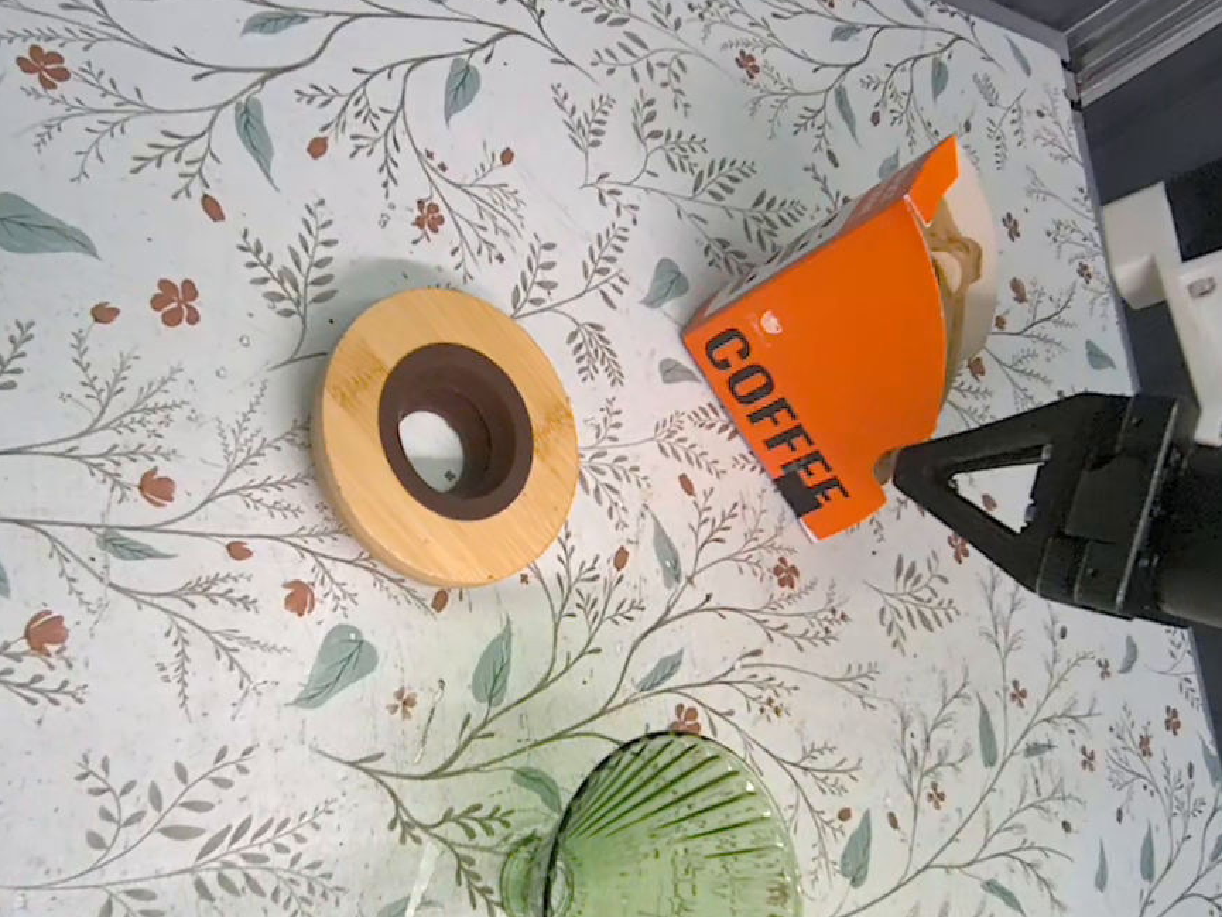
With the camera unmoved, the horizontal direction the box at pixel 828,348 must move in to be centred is left.
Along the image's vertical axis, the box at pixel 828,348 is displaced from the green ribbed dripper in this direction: up.
